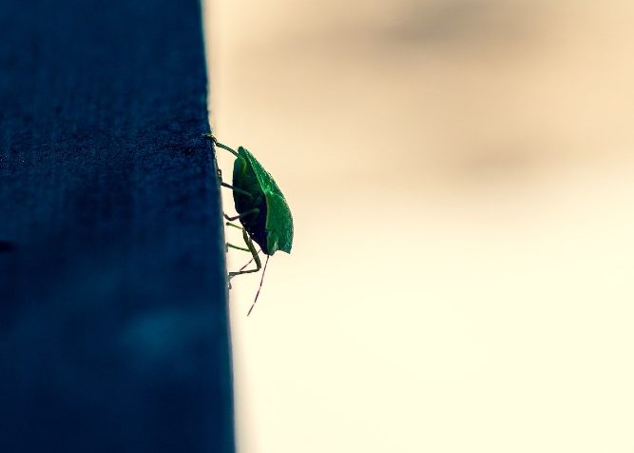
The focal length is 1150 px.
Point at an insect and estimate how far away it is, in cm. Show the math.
Position in the image: (257, 211)
Endpoints: (241, 147), (257, 301)
Size in pixels = sqrt((257 - 241)^2 + (301 - 147)^2) = 155 px
Real size: about 1.6 cm
Depth = focal length * real size / size in pixels = 1150 * 1.6 / 155 = 11.9 cm
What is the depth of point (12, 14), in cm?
8.8
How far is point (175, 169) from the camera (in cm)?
7.4
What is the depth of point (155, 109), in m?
0.079
